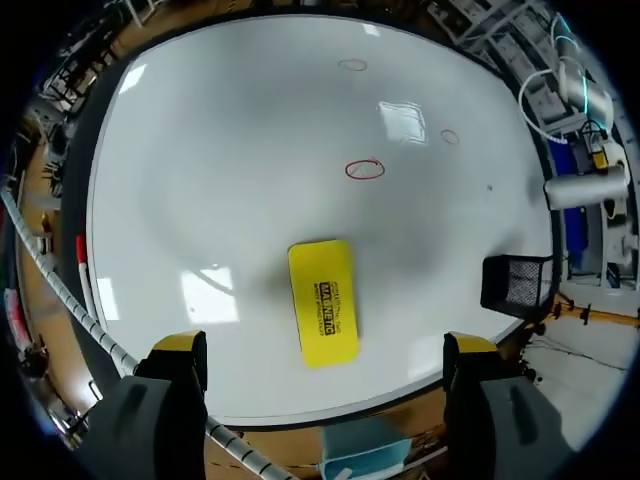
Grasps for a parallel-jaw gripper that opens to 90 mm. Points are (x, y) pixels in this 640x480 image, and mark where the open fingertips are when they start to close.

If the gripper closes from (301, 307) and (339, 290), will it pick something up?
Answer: No

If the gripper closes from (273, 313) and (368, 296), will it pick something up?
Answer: Yes

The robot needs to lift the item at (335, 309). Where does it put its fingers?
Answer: [[282, 308], [359, 295]]

